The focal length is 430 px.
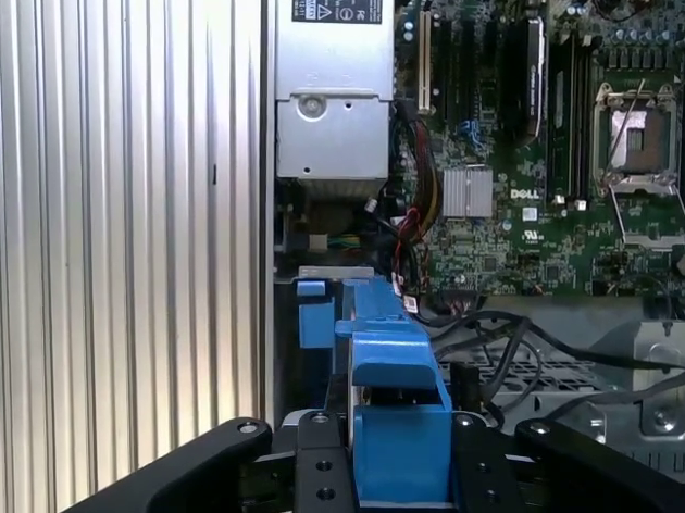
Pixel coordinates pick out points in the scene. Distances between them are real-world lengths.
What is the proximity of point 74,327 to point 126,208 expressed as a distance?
4.73 inches

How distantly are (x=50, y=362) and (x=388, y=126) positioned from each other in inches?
14.79

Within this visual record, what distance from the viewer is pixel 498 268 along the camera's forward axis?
0.391 meters

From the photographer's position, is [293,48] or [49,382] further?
[49,382]

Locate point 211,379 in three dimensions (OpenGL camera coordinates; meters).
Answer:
(-0.122, -0.115, -0.399)

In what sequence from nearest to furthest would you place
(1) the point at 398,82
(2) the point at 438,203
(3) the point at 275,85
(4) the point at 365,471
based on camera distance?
(4) the point at 365,471, (3) the point at 275,85, (2) the point at 438,203, (1) the point at 398,82

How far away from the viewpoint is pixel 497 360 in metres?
0.398

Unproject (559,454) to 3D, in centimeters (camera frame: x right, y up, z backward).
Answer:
(4.8, -4.4, -9.4)

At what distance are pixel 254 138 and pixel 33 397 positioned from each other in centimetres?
31.6

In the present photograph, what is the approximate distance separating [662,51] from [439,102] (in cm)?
20.9

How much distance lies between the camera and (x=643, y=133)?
1.274 feet

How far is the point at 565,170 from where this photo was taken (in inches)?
14.30

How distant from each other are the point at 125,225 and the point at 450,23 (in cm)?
34.3

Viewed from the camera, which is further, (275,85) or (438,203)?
(438,203)

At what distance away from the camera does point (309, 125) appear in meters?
0.239

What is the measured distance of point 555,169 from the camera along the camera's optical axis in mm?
377

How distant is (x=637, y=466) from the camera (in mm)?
87

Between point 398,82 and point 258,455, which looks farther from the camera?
point 398,82

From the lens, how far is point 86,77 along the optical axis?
39.1cm

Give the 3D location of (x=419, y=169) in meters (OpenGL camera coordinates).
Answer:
(0.057, 0.065, -0.319)

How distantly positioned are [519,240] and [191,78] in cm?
33.5

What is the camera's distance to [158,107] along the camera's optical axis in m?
0.394

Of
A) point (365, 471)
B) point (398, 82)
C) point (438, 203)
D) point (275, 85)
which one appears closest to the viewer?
point (365, 471)
